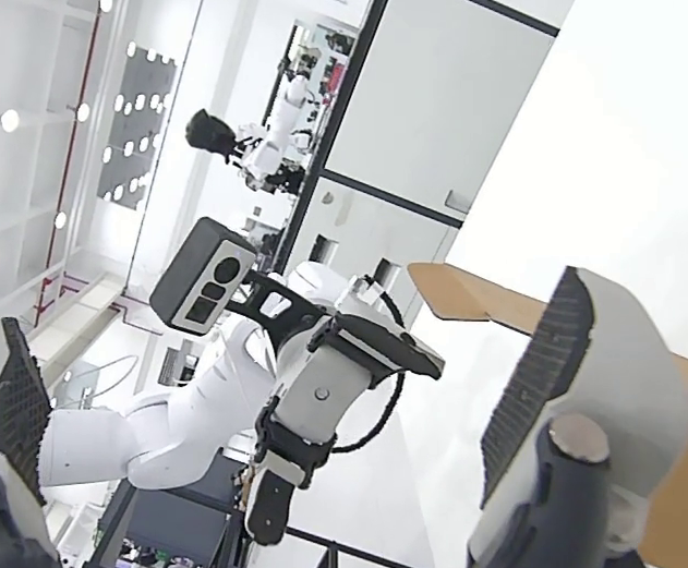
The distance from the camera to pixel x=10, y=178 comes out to 14.4 ft.
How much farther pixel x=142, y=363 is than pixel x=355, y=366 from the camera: 17.1 ft.
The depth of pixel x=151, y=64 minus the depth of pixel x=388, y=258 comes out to 13.9 ft.
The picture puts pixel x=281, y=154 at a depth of 6.4 ft.
